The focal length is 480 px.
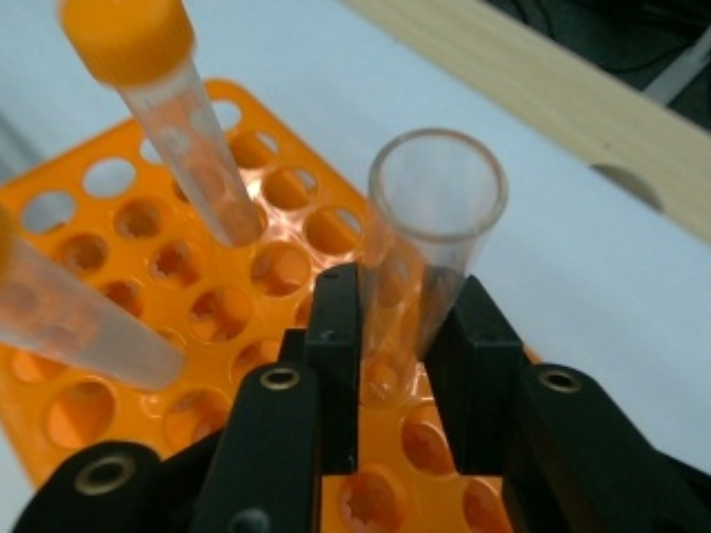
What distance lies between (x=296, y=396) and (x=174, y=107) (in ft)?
0.213

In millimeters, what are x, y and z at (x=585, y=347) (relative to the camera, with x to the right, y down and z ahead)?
(91, 32, 194)

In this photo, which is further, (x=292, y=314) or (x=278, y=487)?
(x=292, y=314)

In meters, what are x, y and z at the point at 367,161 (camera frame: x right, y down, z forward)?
(0.006, -0.051, 0.235)

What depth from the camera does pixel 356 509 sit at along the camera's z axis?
0.123m

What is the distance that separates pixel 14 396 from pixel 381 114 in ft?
0.649

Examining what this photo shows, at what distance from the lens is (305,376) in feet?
0.224

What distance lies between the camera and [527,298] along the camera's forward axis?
0.666ft

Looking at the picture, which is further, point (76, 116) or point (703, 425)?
point (76, 116)

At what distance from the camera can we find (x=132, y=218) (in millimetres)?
160

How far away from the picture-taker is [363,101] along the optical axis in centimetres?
25.4

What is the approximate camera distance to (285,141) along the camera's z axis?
0.175 metres

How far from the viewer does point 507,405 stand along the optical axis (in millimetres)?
74

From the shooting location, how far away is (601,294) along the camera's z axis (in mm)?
206

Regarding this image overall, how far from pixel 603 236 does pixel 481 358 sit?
0.177 m

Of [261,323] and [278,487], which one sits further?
[261,323]

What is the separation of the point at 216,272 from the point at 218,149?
4.5 centimetres
